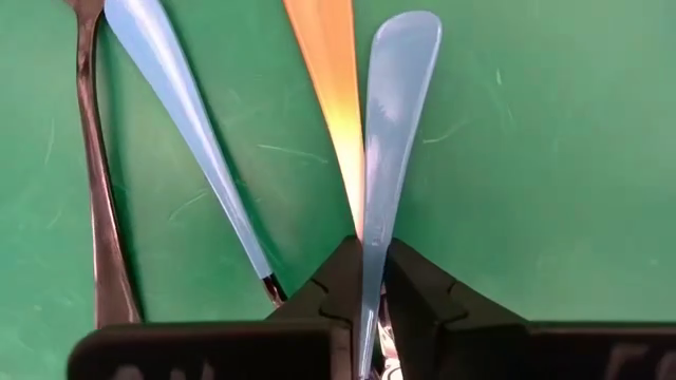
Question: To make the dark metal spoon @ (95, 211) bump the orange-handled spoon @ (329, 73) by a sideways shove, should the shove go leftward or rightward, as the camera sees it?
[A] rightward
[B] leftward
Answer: [A] rightward

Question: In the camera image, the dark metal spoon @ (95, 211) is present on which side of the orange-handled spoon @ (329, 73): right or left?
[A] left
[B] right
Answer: [A] left

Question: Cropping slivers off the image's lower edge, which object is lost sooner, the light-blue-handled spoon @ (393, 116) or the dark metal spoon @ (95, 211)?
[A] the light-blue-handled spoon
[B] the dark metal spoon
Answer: [B] the dark metal spoon

